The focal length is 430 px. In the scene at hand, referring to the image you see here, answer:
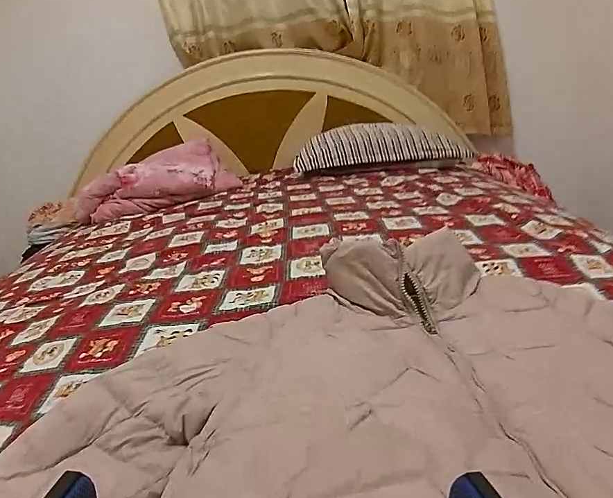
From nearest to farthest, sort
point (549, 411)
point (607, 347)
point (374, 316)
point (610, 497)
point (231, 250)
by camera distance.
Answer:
point (610, 497), point (549, 411), point (607, 347), point (374, 316), point (231, 250)

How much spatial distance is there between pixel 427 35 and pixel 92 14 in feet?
4.906

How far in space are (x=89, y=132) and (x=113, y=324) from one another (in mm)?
1581

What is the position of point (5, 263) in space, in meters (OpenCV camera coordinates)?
(-1.603, -0.009, 1.898)

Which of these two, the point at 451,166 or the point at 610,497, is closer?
the point at 610,497

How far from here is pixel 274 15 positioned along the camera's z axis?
1.675 meters

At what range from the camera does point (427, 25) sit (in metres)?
1.643

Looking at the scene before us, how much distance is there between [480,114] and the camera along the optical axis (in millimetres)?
1735

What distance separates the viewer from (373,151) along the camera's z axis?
4.789 feet

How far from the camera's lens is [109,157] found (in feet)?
5.813

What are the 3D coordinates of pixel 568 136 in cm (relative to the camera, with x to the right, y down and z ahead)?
(128.5, -63.3, 178.9)

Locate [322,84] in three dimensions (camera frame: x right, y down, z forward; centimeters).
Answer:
(7.5, -70.5, 172.0)

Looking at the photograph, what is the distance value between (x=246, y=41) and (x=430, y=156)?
3.071 feet

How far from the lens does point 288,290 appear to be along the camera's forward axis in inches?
23.42

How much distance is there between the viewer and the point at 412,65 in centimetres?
171.9

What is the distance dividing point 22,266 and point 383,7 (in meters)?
1.711

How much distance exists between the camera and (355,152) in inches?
57.63

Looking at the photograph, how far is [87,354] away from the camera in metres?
0.488

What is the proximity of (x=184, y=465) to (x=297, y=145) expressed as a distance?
5.408ft

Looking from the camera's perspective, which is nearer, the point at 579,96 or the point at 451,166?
the point at 451,166

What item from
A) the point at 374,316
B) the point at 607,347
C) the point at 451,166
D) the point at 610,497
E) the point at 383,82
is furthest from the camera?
the point at 383,82

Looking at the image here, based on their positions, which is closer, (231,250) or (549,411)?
(549,411)

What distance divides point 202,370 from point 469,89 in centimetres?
178.7
